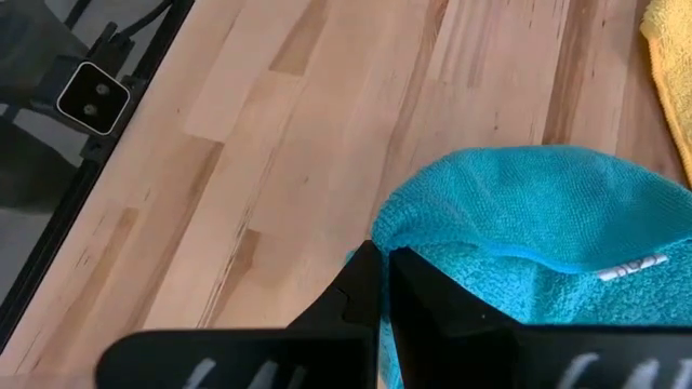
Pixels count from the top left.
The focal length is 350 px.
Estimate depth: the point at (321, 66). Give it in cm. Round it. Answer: 28 cm, roughly.
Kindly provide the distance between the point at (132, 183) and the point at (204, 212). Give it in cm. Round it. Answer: Looks like 7 cm.
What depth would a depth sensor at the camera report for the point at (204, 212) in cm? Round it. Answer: I'd estimate 25 cm.
